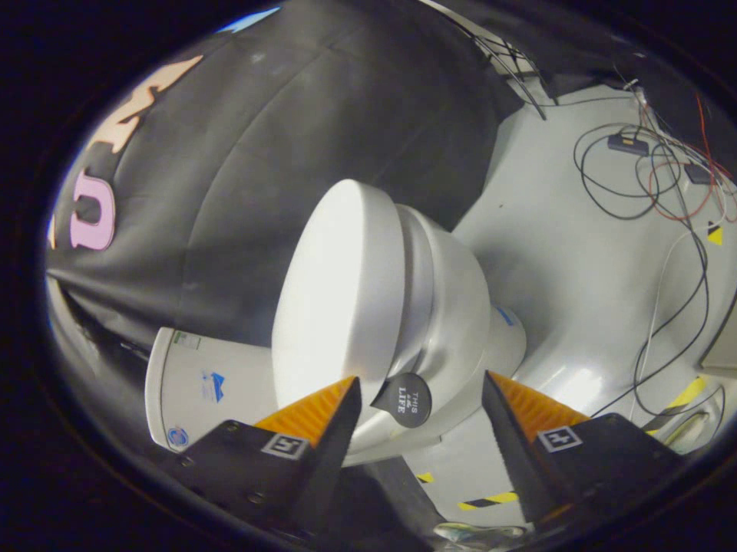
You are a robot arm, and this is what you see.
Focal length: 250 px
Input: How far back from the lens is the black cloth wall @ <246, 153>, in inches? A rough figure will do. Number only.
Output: 20
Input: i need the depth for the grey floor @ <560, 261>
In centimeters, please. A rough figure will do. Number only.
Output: 47
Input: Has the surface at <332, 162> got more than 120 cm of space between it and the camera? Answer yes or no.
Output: no
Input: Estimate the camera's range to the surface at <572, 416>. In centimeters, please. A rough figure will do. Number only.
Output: 6
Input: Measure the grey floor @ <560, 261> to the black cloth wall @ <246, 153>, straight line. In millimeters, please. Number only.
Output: 821
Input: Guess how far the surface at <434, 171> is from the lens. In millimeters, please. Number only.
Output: 660
